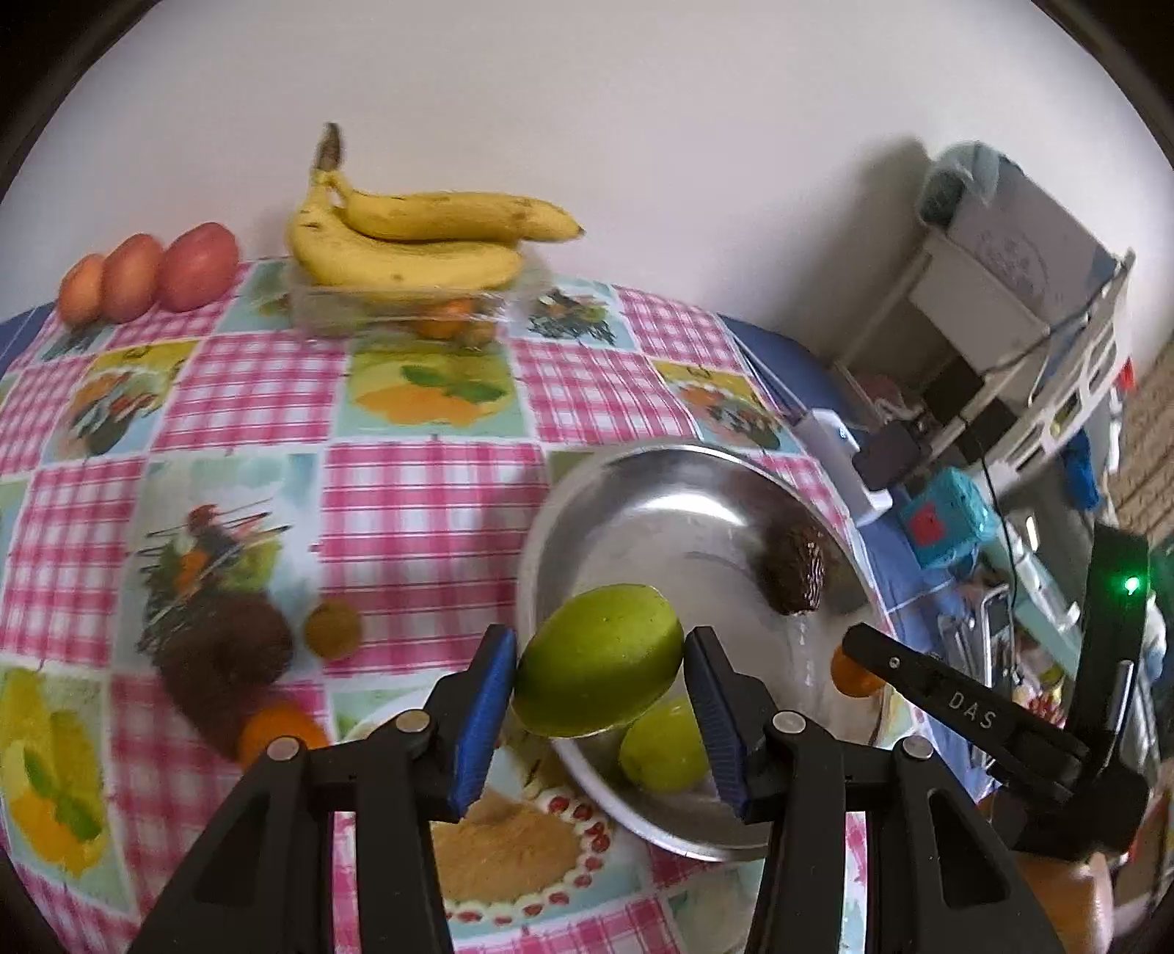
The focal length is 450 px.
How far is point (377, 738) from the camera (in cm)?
6.7
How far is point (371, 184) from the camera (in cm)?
28.5
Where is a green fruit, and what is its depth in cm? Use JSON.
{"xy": [609, 650], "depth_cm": 10.4}
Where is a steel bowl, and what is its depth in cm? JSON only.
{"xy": [679, 518], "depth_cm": 27.6}
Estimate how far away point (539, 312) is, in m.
0.370
